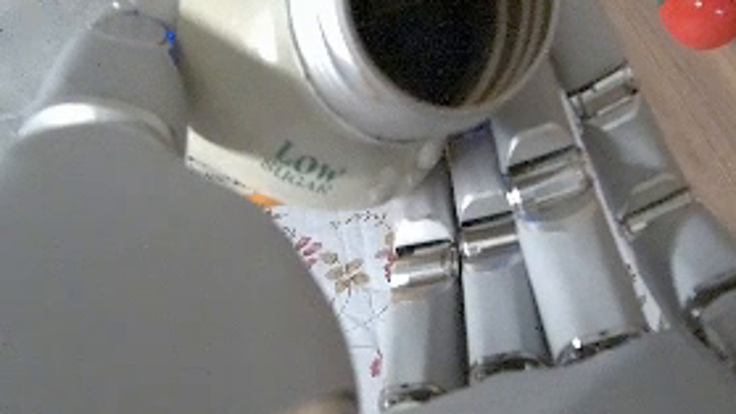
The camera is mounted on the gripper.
> Estimate how far from the lens the surface at (x=273, y=127) is.
From the look of it, the surface at (x=273, y=127) is 0.101 meters from the camera.
> Is the surface at (x=684, y=51) more in the foreground than the surface at (x=302, y=133)?
no
> Compare the depth of the surface at (x=618, y=106) and the surface at (x=104, y=3). Which is farther?
Of the surface at (x=618, y=106) and the surface at (x=104, y=3), the more distant from the viewpoint is the surface at (x=104, y=3).
> What distance separates the surface at (x=724, y=196) from the camera?
In this image, the depth of the surface at (x=724, y=196) is roughly 0.445 meters.
> I'd like to know the distance between the surface at (x=684, y=51) and the surface at (x=273, y=127).
The segment joining the surface at (x=684, y=51) and the surface at (x=273, y=127) has a length of 0.440 meters.
